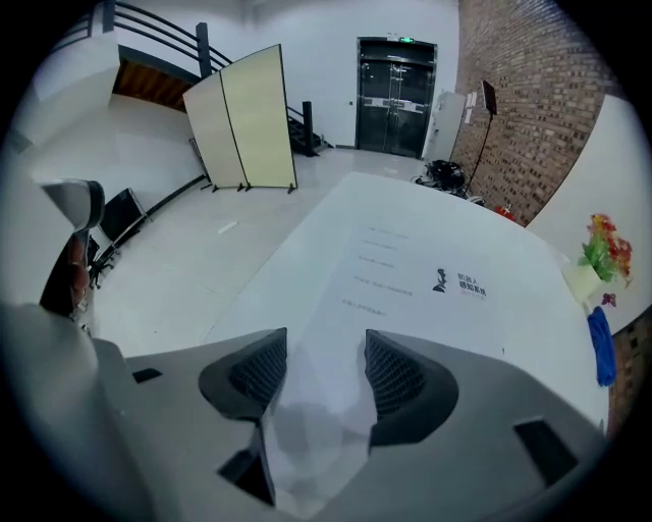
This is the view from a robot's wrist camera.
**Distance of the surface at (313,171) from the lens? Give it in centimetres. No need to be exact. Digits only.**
260

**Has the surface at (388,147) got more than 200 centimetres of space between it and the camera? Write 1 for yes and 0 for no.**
1

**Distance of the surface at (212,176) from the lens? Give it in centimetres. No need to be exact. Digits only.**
223

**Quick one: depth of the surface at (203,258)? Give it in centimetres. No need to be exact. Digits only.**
124

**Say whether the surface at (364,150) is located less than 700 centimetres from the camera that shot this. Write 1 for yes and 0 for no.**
1

